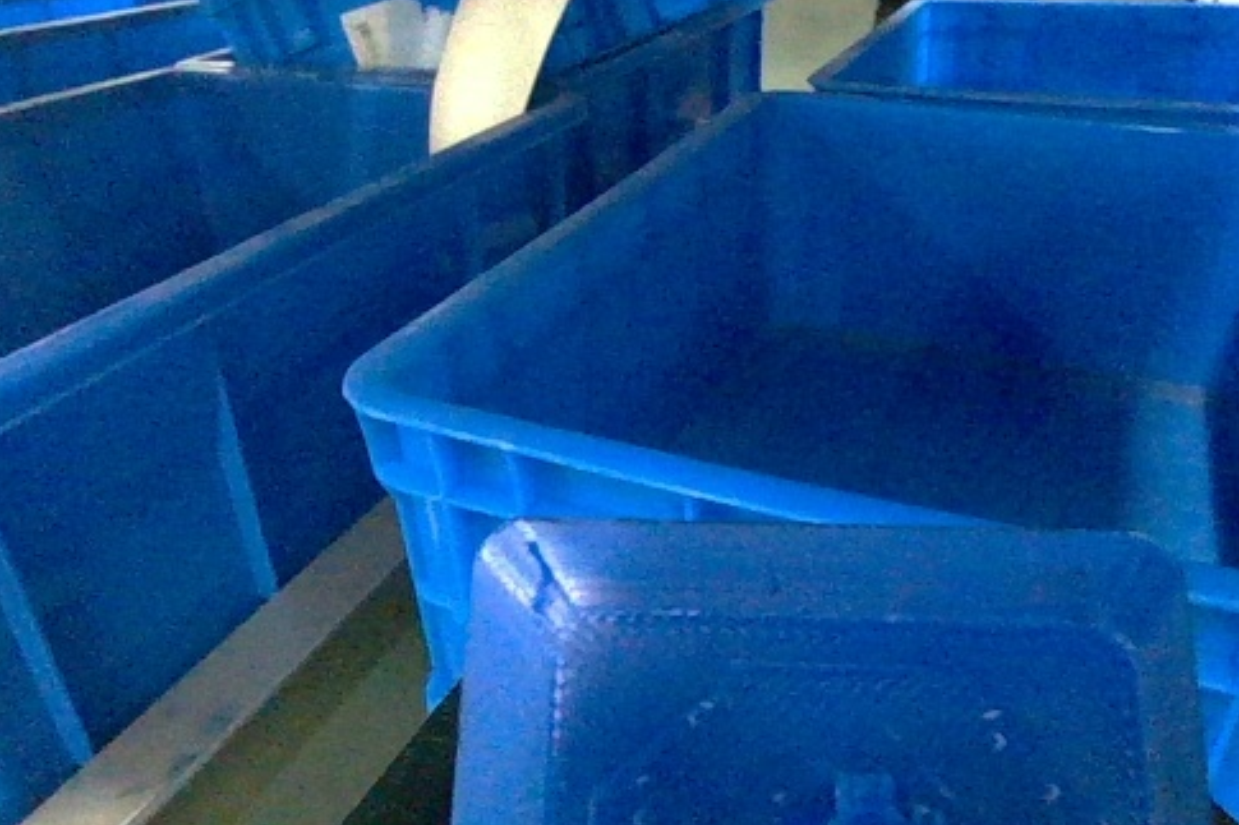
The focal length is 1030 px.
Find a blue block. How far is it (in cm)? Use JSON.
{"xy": [770, 764], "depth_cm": 5.9}
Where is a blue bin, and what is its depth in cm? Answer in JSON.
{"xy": [1150, 62], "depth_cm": 93.4}
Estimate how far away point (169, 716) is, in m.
0.395
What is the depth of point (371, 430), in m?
0.315
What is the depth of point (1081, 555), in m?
0.065
